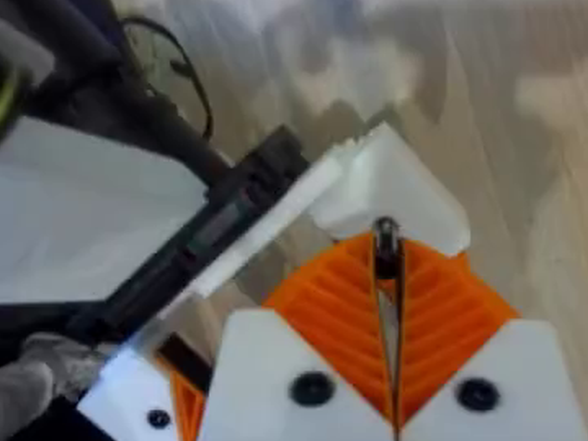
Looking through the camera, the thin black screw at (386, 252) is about 18.2 centimetres away.
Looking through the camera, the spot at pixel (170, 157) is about 22.4 centimetres away.
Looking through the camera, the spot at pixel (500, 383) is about 13.6 centimetres away.
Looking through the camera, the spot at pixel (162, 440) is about 26.7 centimetres away.
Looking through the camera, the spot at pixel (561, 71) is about 34.7 centimetres away.
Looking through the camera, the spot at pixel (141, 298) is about 23.0 centimetres away.
